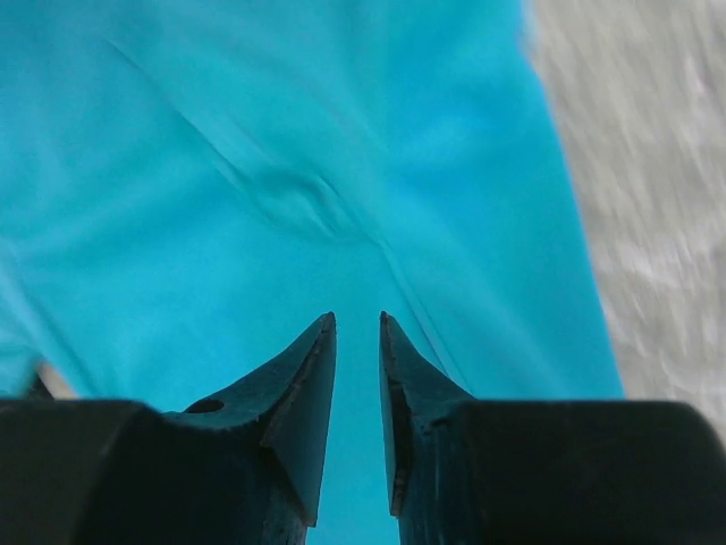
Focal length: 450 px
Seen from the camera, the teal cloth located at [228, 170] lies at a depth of 23.8 centimeters.
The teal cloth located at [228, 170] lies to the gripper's left.
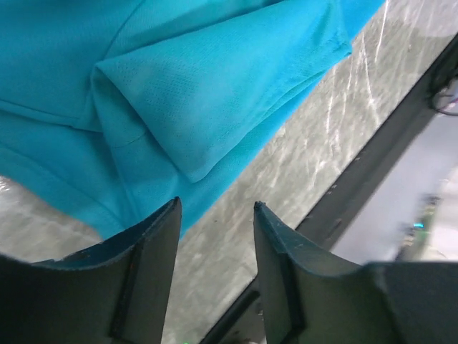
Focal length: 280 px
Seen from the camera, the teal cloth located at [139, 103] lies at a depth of 13.2 centimeters.
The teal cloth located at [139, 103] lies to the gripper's left.
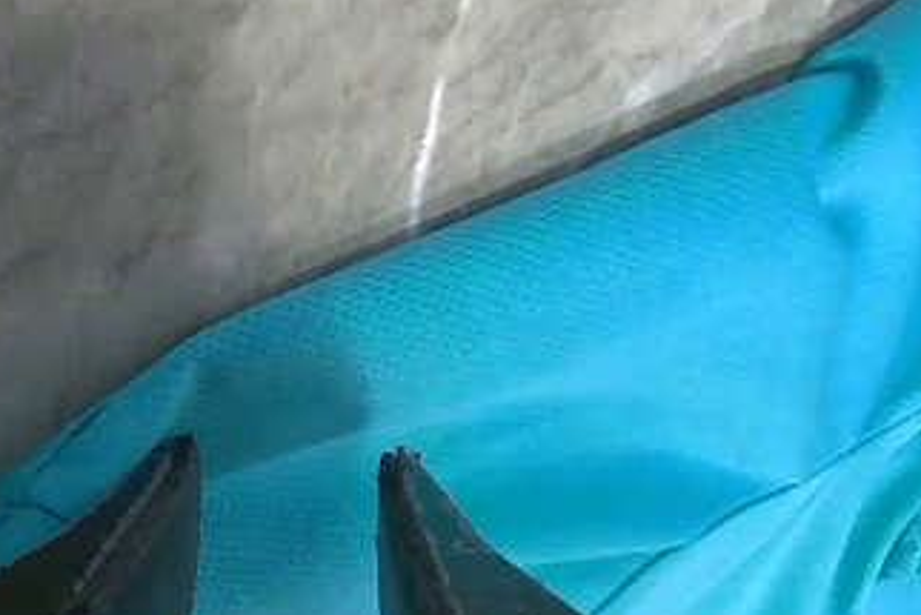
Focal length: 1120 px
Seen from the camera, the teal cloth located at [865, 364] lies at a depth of 23.2 centimeters.
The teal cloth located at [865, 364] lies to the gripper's right.
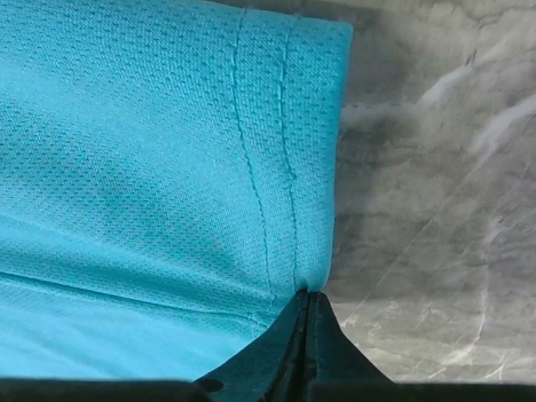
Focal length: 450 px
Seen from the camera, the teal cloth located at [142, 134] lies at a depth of 10.8 centimeters.
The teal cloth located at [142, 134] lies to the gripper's left.
